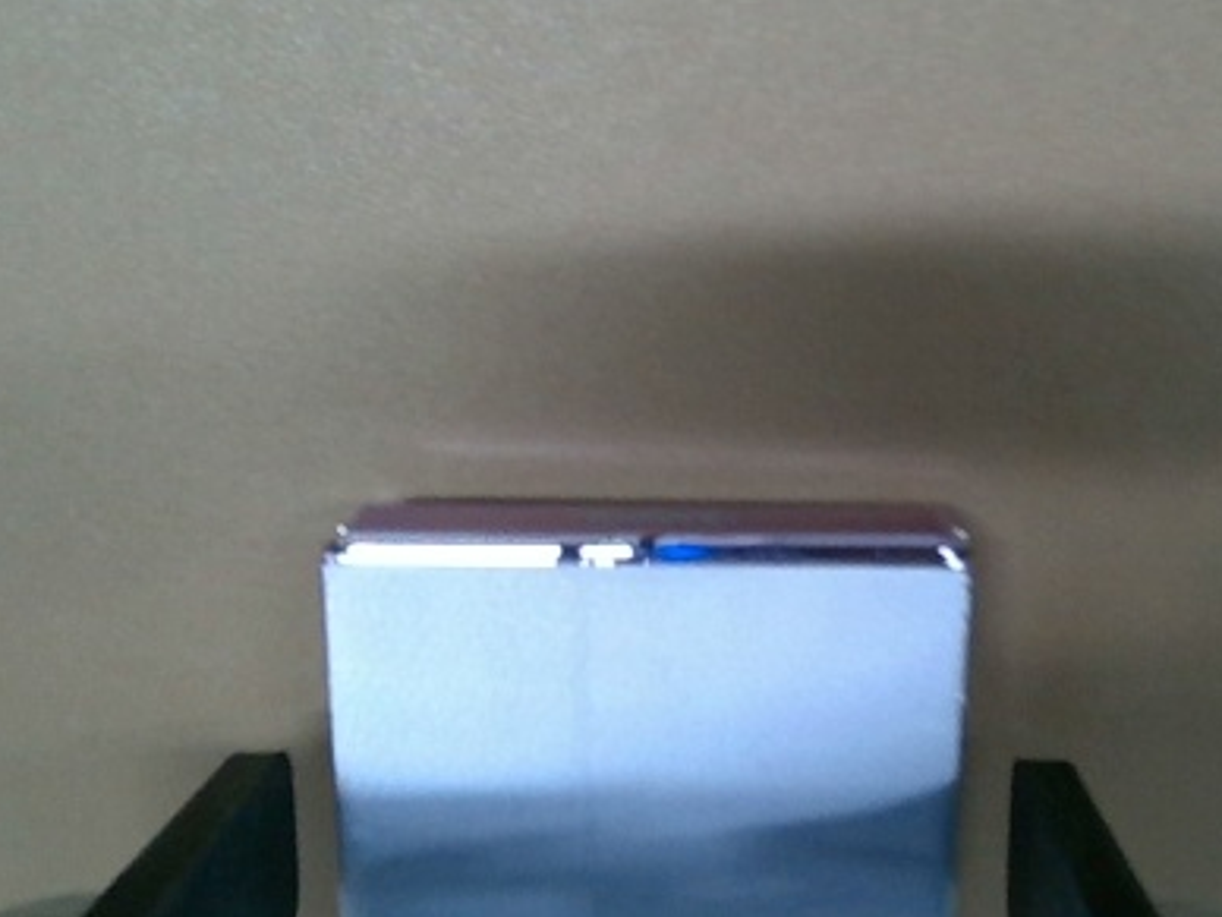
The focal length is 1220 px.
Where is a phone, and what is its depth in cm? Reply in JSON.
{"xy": [650, 735], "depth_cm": 13.7}
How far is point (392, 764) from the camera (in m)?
0.138
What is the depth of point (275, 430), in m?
0.152
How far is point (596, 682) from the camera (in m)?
0.136
